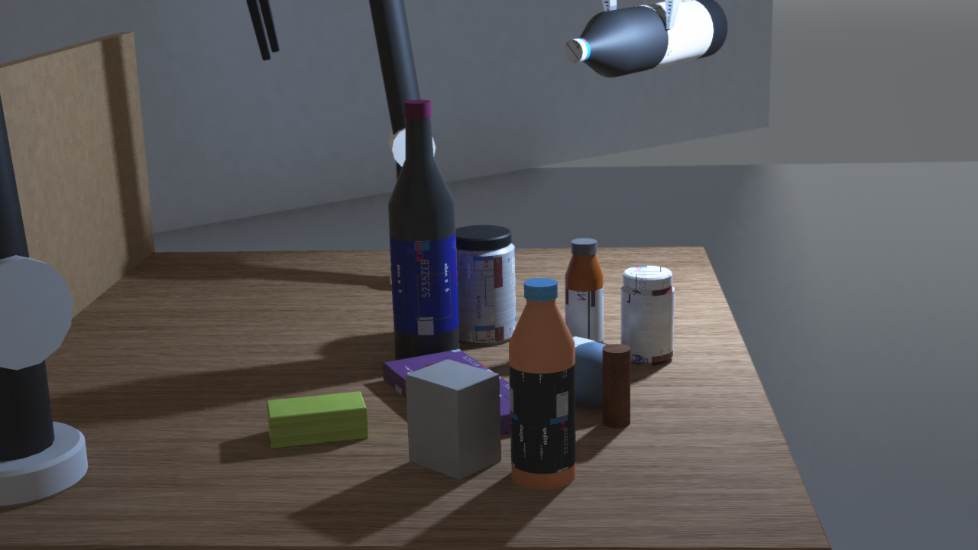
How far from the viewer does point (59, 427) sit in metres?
1.242

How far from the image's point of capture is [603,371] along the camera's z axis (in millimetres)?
1292

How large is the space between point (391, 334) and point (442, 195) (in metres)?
0.240

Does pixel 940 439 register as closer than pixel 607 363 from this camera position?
No

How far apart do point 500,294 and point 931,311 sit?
2.460 meters

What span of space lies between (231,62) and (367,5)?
643 mm

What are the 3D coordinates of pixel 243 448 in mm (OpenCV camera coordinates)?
(-242, 170, 1271)

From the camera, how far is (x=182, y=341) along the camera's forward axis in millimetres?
1599

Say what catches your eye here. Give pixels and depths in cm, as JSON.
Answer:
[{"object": "bottle", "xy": [542, 392], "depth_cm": 113.8}, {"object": "block", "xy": [317, 419], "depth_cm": 126.9}]

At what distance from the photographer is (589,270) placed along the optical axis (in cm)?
148.4

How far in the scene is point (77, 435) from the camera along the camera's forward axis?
1.220 metres

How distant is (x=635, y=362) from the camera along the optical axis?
147.2 centimetres

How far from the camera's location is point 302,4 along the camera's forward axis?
16.460ft

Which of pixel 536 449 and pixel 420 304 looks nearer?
pixel 536 449

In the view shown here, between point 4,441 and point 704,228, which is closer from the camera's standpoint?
point 4,441

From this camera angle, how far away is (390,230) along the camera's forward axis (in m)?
1.464

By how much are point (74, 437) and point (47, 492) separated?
0.068 meters

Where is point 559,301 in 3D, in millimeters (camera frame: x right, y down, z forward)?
(94, 35, 1727)
